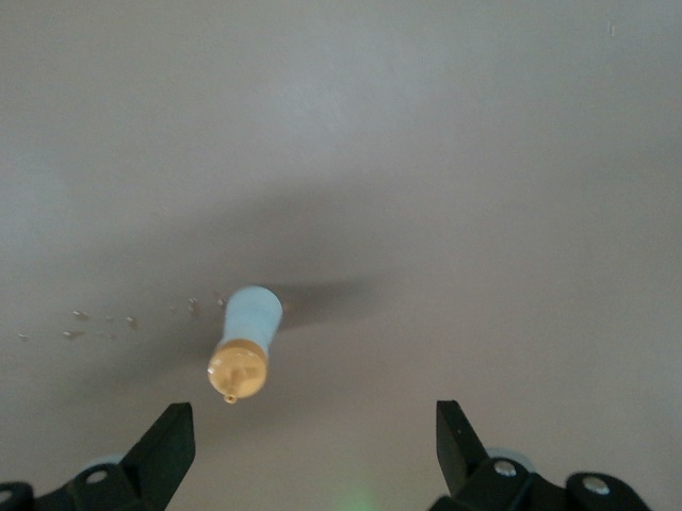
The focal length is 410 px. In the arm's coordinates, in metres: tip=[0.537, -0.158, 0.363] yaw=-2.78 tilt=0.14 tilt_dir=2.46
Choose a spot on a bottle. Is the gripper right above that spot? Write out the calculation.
Bottle: pixel (238, 366)
Where the gripper would land: (311, 235)
Gap right in the image ≈ -0.070 m
Gap up in the image ≈ -0.093 m
Image right, in the arm's axes = (cos(yaw), sin(yaw)) = (cos(-2.78), sin(-2.78)) = (-0.935, -0.354)
Image up, in the arm's axes = (-sin(yaw), cos(yaw)) = (0.354, -0.935)
Move = gap right · image right + gap up · image up = -0.070 · (-0.935, -0.354) + (-0.093) · (0.354, -0.935) = (0.033, 0.112) m
New position = tip + move = (0.537, -0.158) + (0.033, 0.112) = (0.570, -0.046) m
Distance to move = √(0.033² + 0.112²) = 0.117 m
Lined up (within 0.02 m)? 0.117 ≥ 0.02, so no
